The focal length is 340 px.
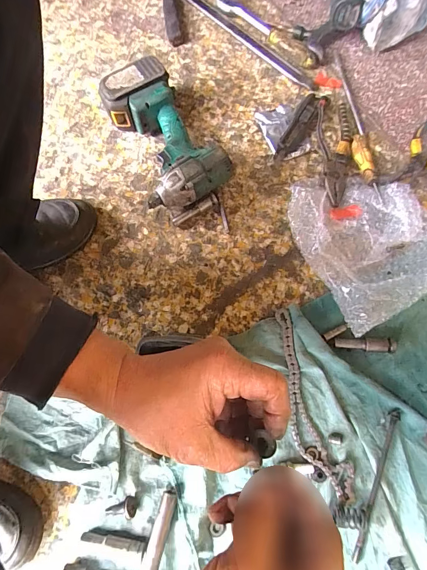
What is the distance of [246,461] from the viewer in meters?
0.22

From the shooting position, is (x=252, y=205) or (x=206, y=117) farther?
(x=206, y=117)

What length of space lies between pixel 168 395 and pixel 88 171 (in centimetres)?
48.3

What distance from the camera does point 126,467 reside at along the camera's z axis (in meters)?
0.43

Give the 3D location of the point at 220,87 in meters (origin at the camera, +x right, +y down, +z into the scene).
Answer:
(0.013, -0.372, 0.633)

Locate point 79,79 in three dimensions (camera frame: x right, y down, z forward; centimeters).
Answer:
(-25.3, -38.9, 63.7)

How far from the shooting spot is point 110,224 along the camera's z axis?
541mm

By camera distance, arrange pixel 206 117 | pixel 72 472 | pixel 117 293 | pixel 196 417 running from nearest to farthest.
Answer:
1. pixel 196 417
2. pixel 72 472
3. pixel 117 293
4. pixel 206 117

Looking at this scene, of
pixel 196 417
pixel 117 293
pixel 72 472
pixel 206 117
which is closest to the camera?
pixel 196 417

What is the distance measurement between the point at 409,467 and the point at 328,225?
0.34 m

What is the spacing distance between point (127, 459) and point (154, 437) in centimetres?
26.6

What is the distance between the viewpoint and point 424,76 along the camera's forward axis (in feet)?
2.09

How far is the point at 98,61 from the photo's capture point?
650mm

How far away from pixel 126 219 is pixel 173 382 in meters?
0.39

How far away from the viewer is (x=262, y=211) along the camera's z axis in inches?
21.54

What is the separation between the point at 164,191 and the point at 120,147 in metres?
0.16

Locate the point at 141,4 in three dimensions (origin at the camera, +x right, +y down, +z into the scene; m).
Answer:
(-0.148, -0.576, 0.692)

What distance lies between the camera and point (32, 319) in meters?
0.21

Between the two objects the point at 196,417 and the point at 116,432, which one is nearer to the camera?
the point at 196,417

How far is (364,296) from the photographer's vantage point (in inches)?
17.54

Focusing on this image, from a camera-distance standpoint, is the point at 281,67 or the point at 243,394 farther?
the point at 281,67

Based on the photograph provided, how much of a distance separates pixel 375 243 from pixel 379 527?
375 millimetres

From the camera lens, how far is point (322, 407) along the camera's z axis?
17.57 inches
